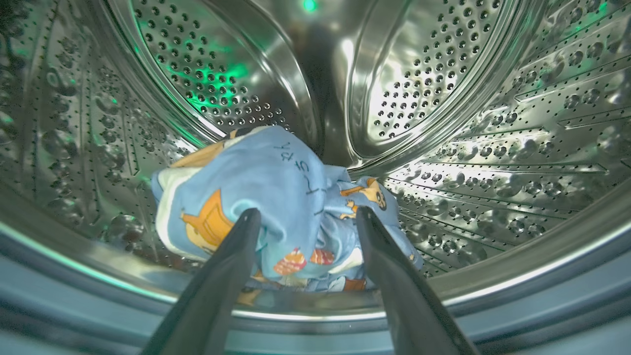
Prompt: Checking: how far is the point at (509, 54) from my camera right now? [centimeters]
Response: 27.4

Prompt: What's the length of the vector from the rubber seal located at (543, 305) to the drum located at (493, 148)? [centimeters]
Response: 20.8

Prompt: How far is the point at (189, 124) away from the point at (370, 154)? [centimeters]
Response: 26.5

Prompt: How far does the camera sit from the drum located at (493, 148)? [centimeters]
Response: 27.7

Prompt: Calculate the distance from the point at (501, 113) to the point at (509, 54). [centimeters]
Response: 6.9

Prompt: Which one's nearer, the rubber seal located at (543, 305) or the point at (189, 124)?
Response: rubber seal located at (543, 305)

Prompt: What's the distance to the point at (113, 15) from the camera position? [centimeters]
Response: 24.9

